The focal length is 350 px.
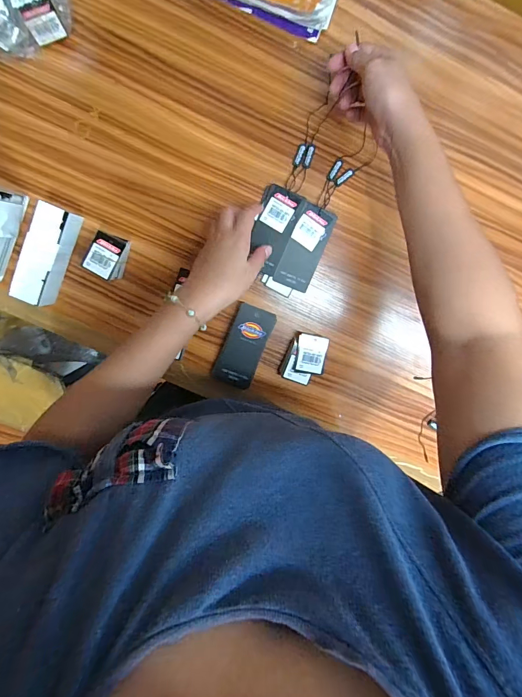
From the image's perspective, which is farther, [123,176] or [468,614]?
[123,176]

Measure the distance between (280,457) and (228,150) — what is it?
384 mm

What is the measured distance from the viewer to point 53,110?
422 mm

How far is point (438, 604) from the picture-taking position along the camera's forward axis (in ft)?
0.584

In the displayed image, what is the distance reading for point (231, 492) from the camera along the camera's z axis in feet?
0.737

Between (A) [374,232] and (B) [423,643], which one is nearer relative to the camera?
(B) [423,643]

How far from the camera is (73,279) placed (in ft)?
1.540

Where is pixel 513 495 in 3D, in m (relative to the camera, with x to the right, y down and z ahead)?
(0.148, 0.085, 0.211)

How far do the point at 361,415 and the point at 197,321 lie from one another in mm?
290

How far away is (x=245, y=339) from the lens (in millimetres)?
467

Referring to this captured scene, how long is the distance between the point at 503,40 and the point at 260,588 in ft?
2.070

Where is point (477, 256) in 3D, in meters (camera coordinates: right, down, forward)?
(0.180, -0.078, 0.293)

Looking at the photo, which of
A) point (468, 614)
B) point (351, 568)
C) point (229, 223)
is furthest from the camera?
point (229, 223)

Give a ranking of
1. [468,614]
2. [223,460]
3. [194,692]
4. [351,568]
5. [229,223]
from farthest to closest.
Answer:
1. [229,223]
2. [223,460]
3. [351,568]
4. [468,614]
5. [194,692]

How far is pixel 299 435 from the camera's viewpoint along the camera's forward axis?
0.276m

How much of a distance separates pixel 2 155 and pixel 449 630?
61.5cm

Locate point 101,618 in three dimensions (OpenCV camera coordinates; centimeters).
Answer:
(-6.7, 11.3, 15.4)

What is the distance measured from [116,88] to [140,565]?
507 millimetres

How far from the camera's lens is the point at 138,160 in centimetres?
44.4

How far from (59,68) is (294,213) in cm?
33.4

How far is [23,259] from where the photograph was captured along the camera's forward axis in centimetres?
41.7

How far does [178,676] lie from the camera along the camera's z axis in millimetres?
148

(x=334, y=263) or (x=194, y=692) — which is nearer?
(x=194, y=692)
